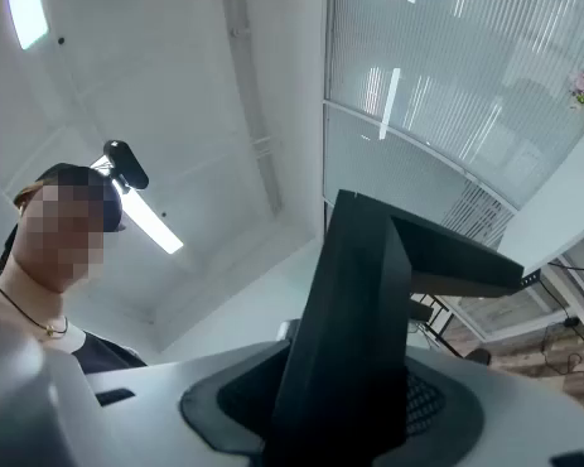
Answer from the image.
What distance separates the spot at pixel x=274, y=179 from the camera (cm)? Roughly is fine. Reply in plain English.
304 centimeters from the camera.

Let me know the depth of the spot at pixel x=409, y=141. Measure in cm. Roughly is fine. Reply in plain English.
Somewhere near 97 centimeters.

How much farther into the scene does the spot at pixel x=308, y=241 lie than the spot at pixel x=266, y=125 (cm)? Roughly is fine. Reply in plain English.
Around 63 centimeters, I think.

What's the z-distance of the spot at pixel x=310, y=100 from the camera (cm)? Roughly is fine. Reply in plain English.
Somewhere near 148 centimeters.

From where this photo was taken, how far away is the spot at pixel x=187, y=274 (cm)? Roughly is fine. Reply in plain English.
Maybe 293 centimeters.

